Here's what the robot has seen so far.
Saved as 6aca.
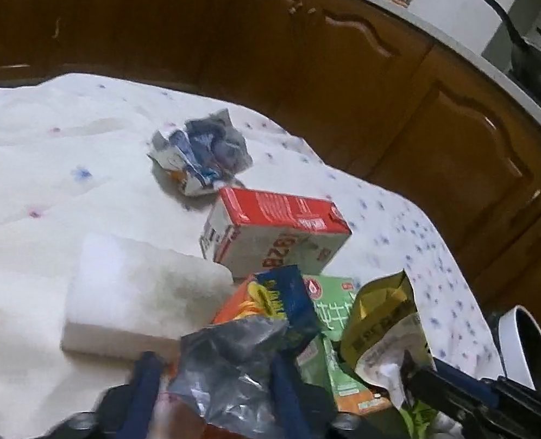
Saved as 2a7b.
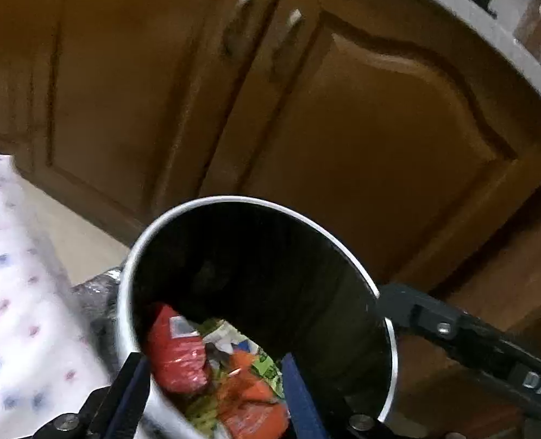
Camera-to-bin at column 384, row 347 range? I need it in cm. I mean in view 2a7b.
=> The camera is 23.6 centimeters from the bin at column 384, row 347.
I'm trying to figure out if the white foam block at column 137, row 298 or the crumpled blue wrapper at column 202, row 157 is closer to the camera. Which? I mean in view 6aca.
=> Going with the white foam block.
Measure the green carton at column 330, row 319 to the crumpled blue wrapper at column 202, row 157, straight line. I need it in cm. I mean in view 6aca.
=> About 13.4 centimeters.
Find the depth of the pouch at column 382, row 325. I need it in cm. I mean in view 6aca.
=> Estimated at 16.3 centimeters.
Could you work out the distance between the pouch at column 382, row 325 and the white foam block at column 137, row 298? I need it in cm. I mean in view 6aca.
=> Looks like 12.2 centimeters.
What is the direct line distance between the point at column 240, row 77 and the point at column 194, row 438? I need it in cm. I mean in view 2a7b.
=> 46.0 centimeters or so.
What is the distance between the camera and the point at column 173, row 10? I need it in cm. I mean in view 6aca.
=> Close to 115.8 centimeters.
